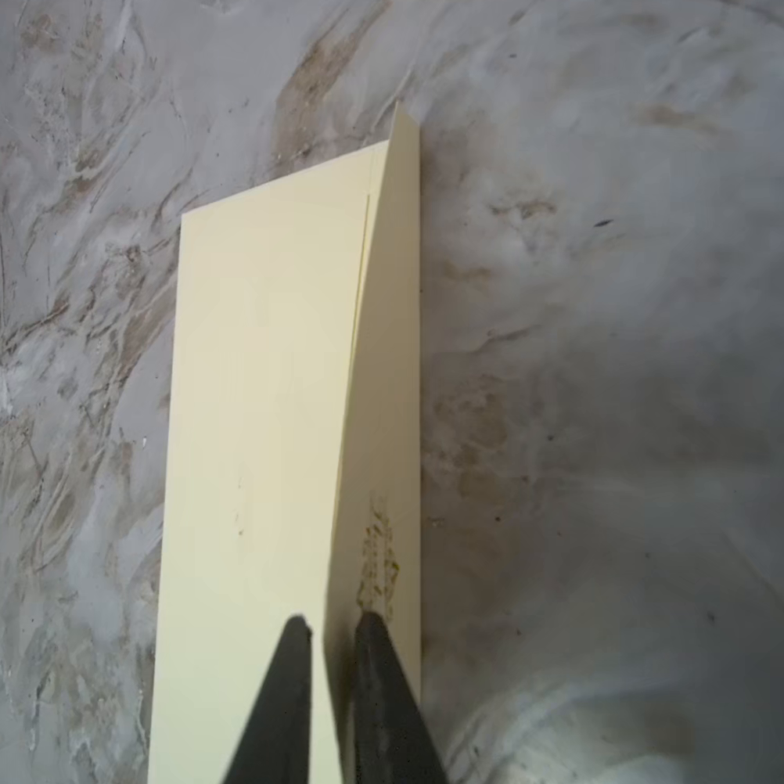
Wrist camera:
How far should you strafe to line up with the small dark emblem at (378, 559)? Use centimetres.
1.1 centimetres right
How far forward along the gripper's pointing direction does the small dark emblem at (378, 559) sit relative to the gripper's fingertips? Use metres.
0.018 metres
